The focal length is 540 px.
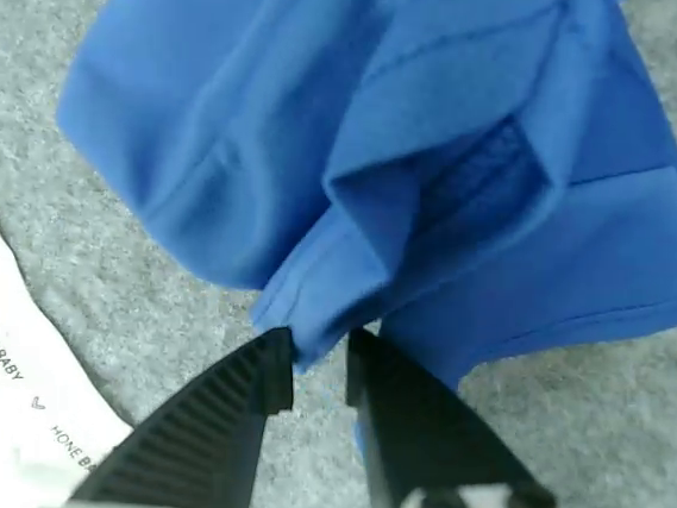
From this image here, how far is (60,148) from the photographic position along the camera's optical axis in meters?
0.181

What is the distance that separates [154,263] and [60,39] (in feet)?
0.261

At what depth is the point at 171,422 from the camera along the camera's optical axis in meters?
0.096

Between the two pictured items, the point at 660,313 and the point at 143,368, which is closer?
the point at 660,313

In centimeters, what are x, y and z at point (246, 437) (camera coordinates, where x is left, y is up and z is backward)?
(1.7, -3.4, -10.0)

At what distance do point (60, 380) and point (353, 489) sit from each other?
0.111 m

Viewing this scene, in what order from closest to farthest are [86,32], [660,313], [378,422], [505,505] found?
[505,505]
[378,422]
[660,313]
[86,32]

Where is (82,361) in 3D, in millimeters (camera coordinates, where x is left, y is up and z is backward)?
(93, -39, -193)

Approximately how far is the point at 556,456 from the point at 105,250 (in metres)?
0.168

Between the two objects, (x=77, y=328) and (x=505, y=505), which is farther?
(x=77, y=328)

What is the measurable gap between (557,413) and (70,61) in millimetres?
198

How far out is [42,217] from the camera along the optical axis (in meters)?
0.186

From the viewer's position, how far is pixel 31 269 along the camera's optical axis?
0.619 feet

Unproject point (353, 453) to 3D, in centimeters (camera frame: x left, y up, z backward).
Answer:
(-0.5, -6.9, -18.7)

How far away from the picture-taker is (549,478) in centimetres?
18.3

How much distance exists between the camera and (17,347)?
0.616 ft

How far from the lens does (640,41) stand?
0.160 metres

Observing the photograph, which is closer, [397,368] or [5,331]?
[397,368]

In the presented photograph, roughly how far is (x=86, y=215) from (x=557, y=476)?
0.182m

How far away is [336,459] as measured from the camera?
18.9 centimetres

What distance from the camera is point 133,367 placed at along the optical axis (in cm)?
19.1

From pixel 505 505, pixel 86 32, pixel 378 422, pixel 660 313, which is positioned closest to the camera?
pixel 505 505

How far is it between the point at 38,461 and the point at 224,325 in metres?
0.082
